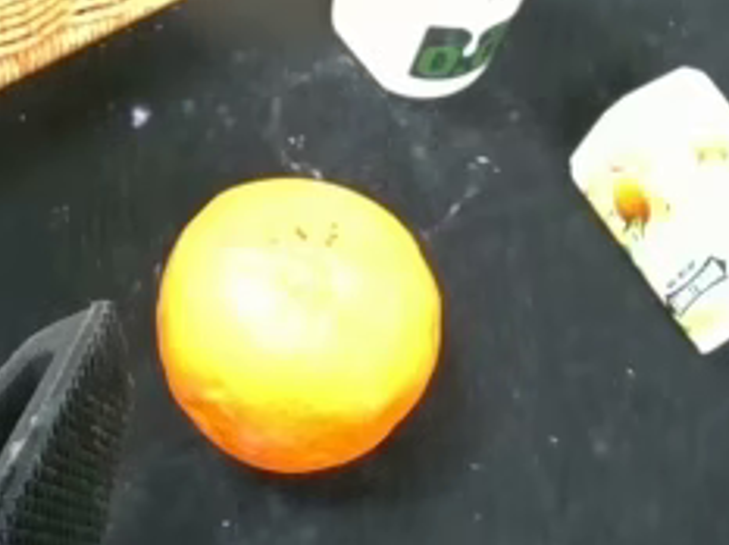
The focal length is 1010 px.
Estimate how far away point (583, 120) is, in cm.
35.8
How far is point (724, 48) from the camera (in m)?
0.387
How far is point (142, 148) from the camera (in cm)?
31.1
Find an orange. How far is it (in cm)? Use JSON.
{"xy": [295, 283], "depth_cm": 23.2}
